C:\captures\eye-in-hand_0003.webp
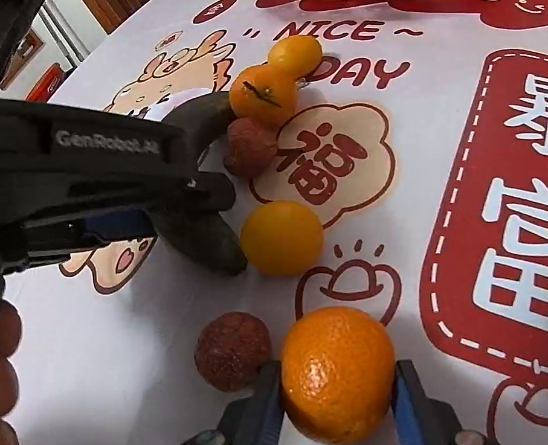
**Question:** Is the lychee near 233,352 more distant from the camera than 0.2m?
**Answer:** No

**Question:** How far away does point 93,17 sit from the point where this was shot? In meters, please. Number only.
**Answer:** 1.17

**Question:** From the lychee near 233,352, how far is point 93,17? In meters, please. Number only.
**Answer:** 1.52

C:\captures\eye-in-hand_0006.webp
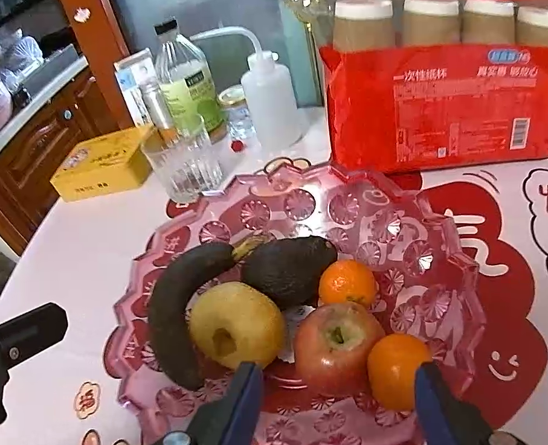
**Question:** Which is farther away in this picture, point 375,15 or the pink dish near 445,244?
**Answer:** point 375,15

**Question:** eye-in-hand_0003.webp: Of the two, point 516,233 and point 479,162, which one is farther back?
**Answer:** point 479,162

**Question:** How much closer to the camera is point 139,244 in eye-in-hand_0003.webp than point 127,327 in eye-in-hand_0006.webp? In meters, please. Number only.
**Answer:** 0.05

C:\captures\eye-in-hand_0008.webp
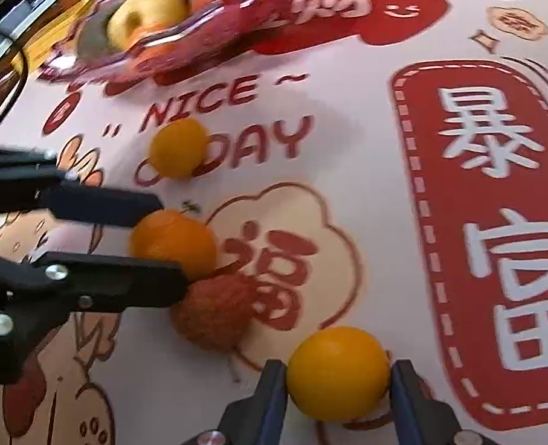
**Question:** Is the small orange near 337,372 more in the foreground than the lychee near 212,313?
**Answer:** Yes

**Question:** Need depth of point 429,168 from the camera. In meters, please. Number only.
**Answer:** 0.16

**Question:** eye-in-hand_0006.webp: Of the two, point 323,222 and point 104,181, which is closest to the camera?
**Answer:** point 323,222

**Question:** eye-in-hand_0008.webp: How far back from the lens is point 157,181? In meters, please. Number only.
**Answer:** 0.22

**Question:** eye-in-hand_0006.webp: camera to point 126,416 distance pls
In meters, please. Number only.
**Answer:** 0.28

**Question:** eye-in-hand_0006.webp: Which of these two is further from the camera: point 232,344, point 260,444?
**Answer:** point 232,344

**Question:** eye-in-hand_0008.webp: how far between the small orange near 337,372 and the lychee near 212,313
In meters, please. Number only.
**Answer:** 0.05

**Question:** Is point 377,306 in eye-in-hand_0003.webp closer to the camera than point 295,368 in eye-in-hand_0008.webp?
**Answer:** No

